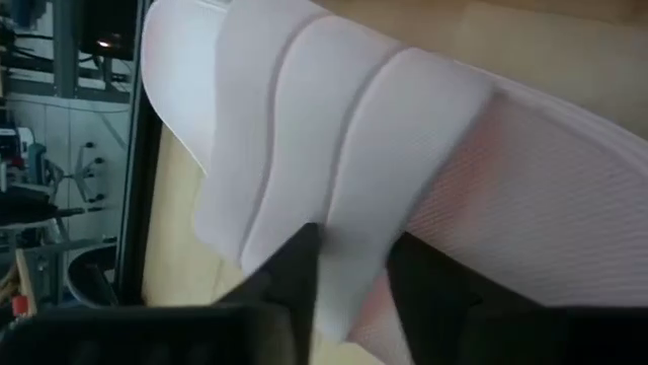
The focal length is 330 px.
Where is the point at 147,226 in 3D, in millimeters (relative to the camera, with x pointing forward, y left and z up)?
(296, 163, -37)

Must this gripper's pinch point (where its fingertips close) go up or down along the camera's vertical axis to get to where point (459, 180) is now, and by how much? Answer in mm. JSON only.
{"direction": "up", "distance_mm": 20}

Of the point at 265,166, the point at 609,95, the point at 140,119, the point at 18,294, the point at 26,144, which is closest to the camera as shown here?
the point at 609,95

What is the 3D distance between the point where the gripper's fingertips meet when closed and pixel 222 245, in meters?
0.064

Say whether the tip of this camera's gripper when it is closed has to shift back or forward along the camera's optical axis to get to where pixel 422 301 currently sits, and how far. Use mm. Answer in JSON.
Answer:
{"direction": "back", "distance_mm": 33}

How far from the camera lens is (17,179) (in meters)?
2.966

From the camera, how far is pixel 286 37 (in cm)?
11.6

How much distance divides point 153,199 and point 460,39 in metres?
0.271

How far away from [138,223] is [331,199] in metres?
0.255

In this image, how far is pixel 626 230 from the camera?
0.248 feet

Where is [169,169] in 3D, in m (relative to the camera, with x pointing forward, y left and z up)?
(0.256, 0.123, 0.012)

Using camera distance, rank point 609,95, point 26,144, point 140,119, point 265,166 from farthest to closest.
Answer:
point 26,144 → point 140,119 → point 265,166 → point 609,95

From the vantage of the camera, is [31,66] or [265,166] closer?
[265,166]

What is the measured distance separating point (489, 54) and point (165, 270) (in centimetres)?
28.0

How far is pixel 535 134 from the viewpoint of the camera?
0.281 feet

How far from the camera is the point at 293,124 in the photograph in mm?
116

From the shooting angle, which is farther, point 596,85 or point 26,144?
point 26,144

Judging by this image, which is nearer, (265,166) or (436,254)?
(436,254)

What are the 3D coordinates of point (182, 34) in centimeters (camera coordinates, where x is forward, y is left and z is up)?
(17.4, 7.7, 8.1)

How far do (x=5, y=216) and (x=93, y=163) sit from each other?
29.98 inches

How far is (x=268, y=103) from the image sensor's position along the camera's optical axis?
0.398ft

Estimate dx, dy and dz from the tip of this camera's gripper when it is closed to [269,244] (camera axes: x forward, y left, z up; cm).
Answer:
(1.7, 3.2, -0.4)

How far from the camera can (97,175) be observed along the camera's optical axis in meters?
3.091

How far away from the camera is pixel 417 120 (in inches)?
3.59

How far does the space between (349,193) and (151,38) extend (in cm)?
16.3

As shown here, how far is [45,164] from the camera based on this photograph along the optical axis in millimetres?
3024
